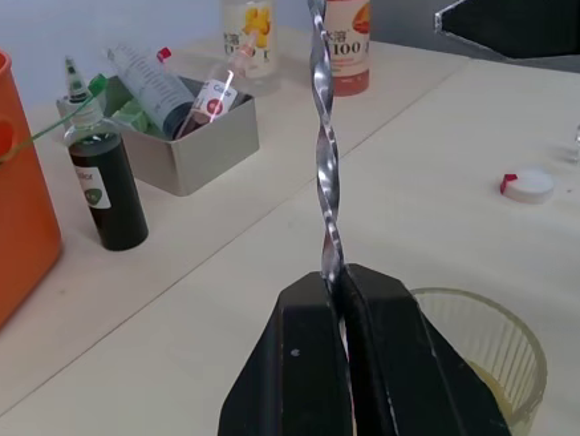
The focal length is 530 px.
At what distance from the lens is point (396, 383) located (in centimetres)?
6.2

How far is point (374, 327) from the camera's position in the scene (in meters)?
0.071

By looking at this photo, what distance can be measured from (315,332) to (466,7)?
0.371ft

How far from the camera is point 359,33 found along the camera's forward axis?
1.881ft

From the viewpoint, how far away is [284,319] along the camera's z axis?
2.86 inches

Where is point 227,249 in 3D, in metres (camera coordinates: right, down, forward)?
(-0.048, 0.024, 0.399)

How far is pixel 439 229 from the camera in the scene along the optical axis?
395mm

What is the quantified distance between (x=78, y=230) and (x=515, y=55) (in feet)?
1.236

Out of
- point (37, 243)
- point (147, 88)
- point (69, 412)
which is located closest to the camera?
point (69, 412)

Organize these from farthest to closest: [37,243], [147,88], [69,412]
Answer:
[147,88]
[37,243]
[69,412]

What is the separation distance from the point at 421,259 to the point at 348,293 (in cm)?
30.0

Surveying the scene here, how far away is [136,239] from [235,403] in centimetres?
35.9

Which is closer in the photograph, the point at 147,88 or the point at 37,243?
the point at 37,243

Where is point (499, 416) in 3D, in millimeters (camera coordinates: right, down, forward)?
(25, 23, 61)

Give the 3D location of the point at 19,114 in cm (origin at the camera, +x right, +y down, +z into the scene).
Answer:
(-17.5, -6.6, 33.7)

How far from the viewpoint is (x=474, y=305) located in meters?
0.215

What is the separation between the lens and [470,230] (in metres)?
0.391

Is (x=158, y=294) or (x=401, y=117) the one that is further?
(x=401, y=117)

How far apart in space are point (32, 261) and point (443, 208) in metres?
0.310

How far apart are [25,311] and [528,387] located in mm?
326

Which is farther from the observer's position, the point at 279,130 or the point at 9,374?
the point at 279,130

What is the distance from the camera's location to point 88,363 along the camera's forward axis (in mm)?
321

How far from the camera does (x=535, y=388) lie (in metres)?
0.182
